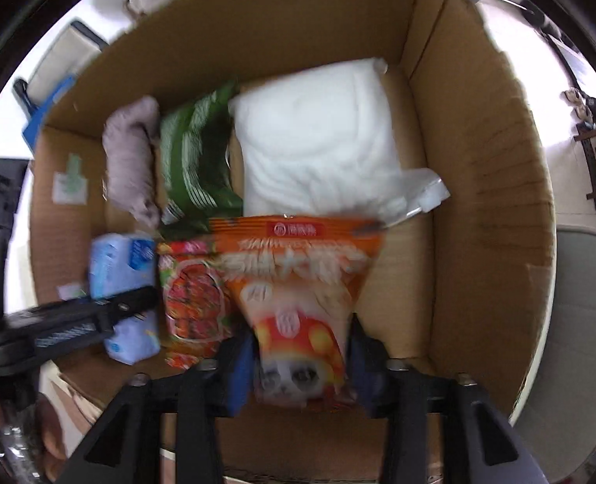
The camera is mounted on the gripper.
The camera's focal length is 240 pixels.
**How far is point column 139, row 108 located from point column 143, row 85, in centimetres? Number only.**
2

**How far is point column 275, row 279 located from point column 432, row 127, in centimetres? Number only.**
14

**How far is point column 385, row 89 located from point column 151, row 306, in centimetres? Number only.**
23

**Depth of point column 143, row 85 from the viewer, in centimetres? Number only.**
12

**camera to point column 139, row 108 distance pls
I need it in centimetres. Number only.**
14

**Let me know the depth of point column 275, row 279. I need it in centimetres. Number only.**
9

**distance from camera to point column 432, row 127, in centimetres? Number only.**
13

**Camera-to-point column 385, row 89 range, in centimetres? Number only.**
15

